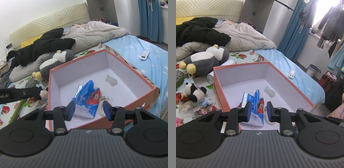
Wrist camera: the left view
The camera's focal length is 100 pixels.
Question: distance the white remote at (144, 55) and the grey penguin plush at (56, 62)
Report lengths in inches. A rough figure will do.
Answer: That's roughly 23 inches.

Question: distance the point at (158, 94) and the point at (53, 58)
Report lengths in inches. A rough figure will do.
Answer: That's roughly 25 inches.

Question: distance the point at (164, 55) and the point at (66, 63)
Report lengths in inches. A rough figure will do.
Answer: That's roughly 26 inches.

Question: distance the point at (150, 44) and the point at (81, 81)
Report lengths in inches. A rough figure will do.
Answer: That's roughly 27 inches.

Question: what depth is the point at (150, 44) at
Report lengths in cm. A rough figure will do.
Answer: Estimated at 64 centimetres.

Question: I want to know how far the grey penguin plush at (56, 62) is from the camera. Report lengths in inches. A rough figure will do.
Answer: I'd estimate 23 inches.

